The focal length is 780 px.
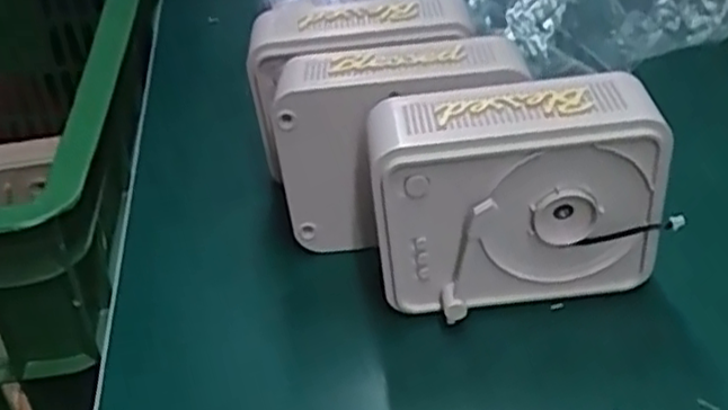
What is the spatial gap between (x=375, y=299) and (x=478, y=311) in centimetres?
5.0

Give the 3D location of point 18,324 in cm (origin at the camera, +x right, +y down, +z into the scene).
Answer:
(-16.5, 5.7, 37.1)

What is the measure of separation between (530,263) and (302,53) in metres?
0.163

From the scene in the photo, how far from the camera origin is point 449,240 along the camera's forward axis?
346 millimetres

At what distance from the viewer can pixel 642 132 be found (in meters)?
0.314

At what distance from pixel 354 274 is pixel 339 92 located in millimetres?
92

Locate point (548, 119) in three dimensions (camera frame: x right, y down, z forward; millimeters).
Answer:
(76, -35, 322)

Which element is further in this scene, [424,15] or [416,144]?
[424,15]

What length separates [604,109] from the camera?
321 millimetres

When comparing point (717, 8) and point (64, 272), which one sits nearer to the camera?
point (64, 272)

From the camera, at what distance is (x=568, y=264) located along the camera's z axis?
1.168 feet

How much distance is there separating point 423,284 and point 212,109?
27.7 cm

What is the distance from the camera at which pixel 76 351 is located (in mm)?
390

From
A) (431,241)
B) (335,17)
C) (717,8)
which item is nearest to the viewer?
(431,241)

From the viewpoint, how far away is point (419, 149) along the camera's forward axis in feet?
1.040

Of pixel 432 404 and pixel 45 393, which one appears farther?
pixel 45 393

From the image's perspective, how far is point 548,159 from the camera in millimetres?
319

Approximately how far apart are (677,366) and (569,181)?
92 mm

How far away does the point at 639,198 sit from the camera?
0.333 m

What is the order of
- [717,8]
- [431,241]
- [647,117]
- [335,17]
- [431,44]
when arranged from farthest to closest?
[717,8] → [335,17] → [431,44] → [431,241] → [647,117]

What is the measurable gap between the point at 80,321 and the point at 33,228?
0.208 feet

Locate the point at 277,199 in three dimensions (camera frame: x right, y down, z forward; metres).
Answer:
(-0.049, -0.003, 0.438)

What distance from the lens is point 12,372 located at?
38.9cm
